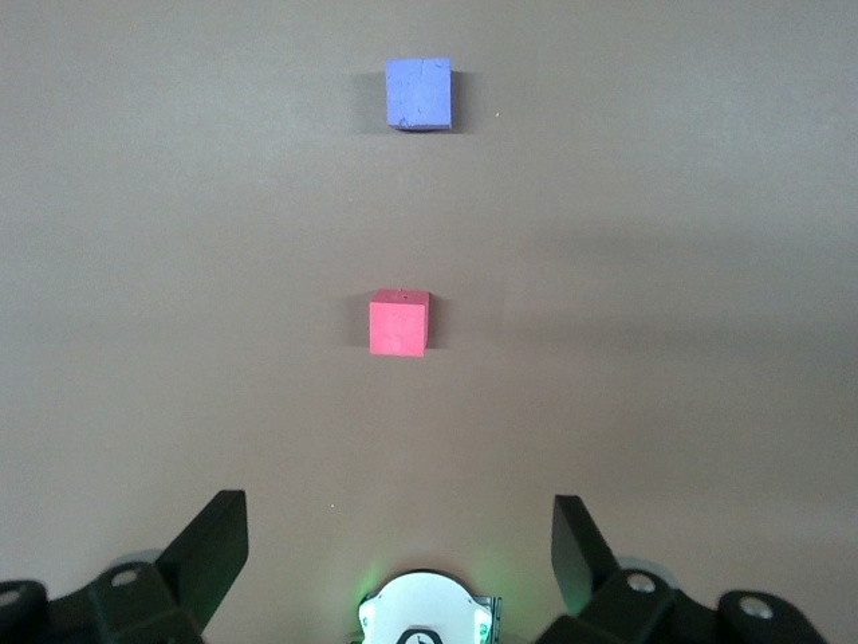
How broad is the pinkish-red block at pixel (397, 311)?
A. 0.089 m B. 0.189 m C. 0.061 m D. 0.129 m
C. 0.061 m

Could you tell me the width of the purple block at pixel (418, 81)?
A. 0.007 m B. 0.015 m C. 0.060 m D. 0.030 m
C. 0.060 m

